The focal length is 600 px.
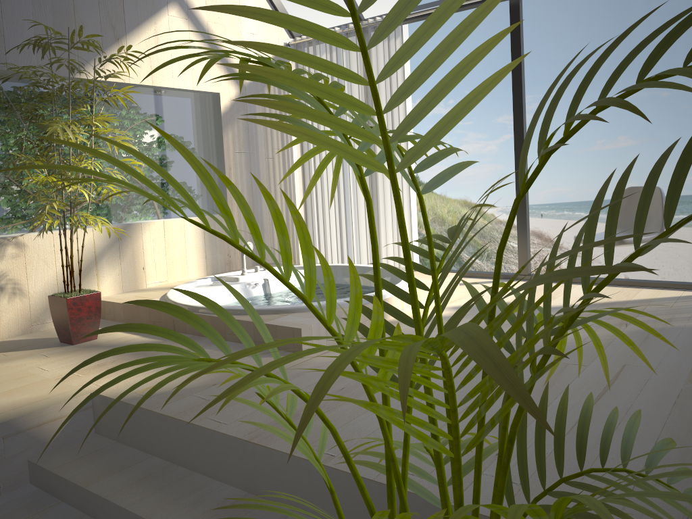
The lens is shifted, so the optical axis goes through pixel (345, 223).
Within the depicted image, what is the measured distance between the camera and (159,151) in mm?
4382

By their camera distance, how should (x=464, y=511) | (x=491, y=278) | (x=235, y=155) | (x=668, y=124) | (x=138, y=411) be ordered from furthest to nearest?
(x=668, y=124), (x=235, y=155), (x=491, y=278), (x=138, y=411), (x=464, y=511)

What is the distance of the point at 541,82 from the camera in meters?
13.8

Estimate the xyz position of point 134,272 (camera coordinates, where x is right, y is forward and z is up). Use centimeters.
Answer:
(-147, 416, -34)

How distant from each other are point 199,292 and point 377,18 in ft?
8.49

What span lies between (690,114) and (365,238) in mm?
10519

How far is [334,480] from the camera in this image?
1692 mm

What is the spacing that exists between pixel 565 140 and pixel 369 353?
26 centimetres

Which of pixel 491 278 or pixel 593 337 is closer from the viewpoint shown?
pixel 593 337

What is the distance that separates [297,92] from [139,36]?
399 cm

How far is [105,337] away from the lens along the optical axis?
338cm

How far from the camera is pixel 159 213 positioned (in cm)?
438

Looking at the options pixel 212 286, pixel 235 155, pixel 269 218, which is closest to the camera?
pixel 212 286

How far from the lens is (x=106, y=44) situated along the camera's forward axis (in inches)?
157

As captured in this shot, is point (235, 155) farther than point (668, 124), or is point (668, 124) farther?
point (668, 124)

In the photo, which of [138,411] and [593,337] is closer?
[593,337]

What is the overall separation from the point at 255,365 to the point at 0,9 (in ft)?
8.46

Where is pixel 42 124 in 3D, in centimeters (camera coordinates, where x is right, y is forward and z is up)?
(-157, 310, 52)

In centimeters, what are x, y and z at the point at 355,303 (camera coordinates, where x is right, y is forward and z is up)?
(1, 54, -7)

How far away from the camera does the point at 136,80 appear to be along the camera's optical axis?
4183 millimetres

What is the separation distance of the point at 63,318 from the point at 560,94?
10.7ft

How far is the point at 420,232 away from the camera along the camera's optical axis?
14247mm

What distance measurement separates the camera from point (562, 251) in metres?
14.0
